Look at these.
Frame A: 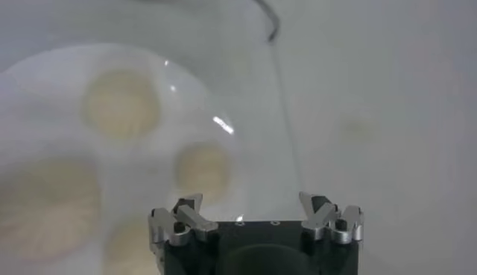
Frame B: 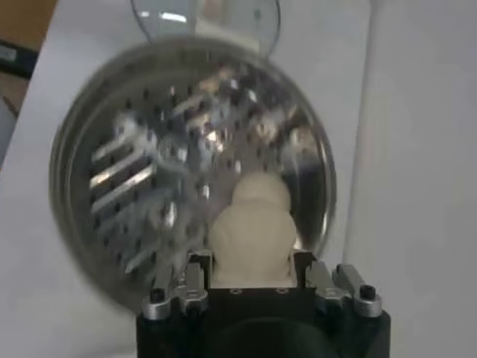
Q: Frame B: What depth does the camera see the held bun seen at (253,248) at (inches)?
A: Around 8.9 in.
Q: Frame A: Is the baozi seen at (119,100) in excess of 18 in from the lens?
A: No.
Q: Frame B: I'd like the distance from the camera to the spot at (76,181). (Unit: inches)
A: I'd say 13.4 in.
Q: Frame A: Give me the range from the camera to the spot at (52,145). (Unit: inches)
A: 9.4 in, roughly.
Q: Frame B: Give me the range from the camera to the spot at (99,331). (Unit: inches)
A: Roughly 18.0 in from the viewpoint.
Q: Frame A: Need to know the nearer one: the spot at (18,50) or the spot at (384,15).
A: The spot at (18,50) is closest.
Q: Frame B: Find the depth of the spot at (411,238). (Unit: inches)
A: 21.1 in.
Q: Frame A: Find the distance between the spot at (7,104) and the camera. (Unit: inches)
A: Roughly 8.5 in from the viewpoint.
